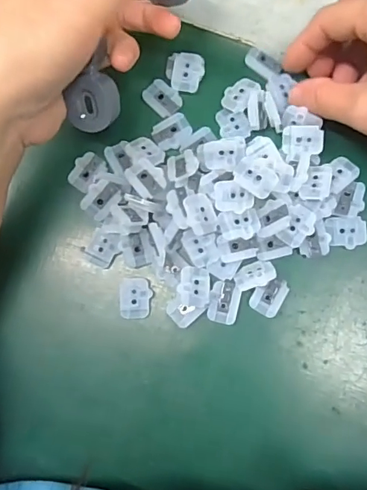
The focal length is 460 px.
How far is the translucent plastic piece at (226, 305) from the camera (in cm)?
24.5
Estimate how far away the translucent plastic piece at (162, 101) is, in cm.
26.7
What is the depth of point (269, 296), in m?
0.244
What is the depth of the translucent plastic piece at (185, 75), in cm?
26.8
